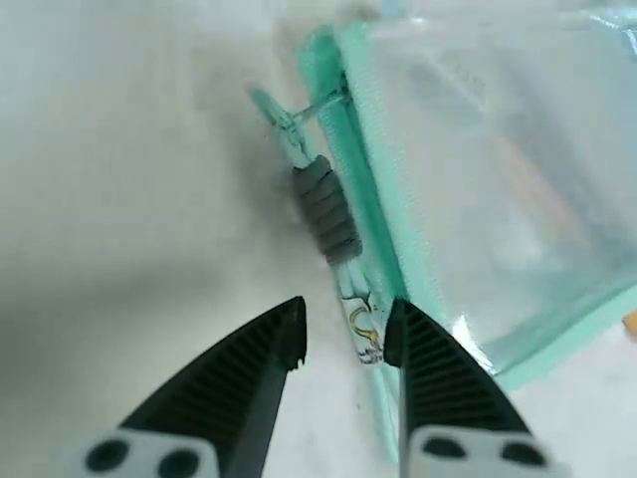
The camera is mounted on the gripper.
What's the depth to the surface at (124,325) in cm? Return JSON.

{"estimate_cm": 14.7}

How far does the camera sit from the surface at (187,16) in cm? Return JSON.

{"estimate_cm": 16.1}

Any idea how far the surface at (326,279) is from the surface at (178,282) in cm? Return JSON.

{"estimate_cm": 5.6}

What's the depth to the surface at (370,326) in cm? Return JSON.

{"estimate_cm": 16.8}

